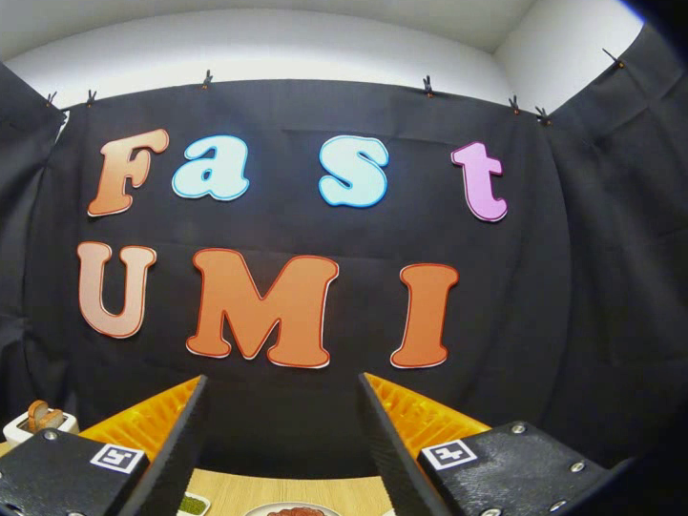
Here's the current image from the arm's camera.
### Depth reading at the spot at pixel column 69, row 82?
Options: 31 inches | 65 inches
31 inches

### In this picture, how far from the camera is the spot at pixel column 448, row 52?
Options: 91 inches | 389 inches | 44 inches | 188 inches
44 inches

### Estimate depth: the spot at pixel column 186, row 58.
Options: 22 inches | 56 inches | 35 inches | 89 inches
35 inches

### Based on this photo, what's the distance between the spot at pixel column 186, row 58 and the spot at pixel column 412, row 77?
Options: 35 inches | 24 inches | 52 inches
35 inches

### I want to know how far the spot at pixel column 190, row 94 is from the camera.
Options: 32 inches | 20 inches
32 inches

